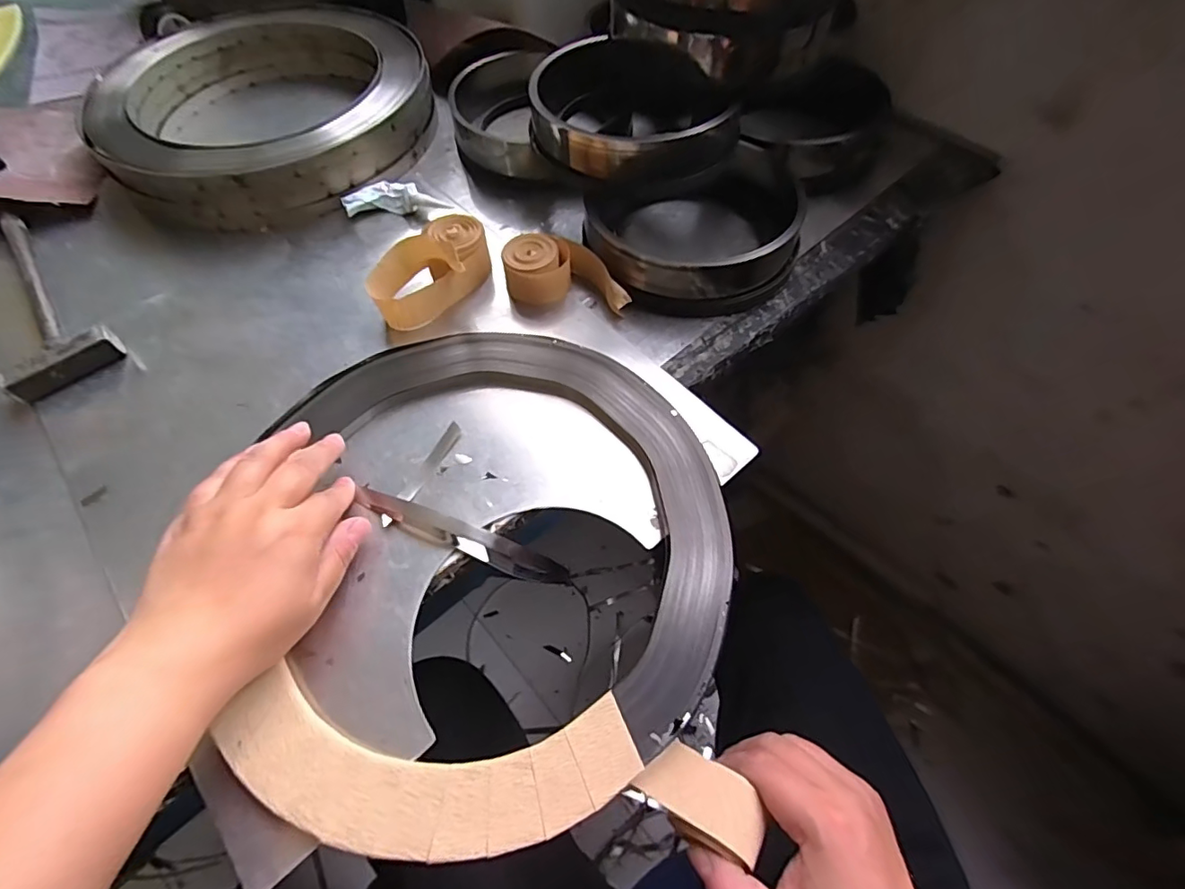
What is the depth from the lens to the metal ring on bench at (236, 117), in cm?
55.2
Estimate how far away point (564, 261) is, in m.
0.419
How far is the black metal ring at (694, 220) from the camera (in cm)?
45.9
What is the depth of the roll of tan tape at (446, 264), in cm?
44.4
